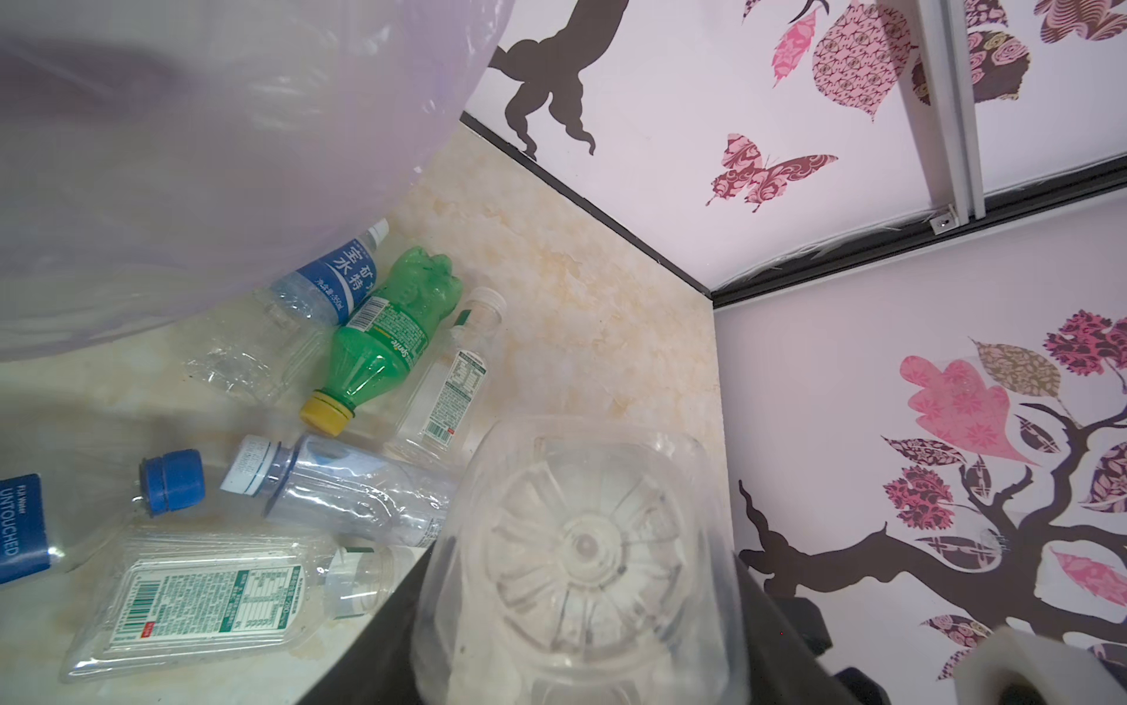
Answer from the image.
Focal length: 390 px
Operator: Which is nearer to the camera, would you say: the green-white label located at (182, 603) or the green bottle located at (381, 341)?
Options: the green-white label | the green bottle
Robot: the green-white label
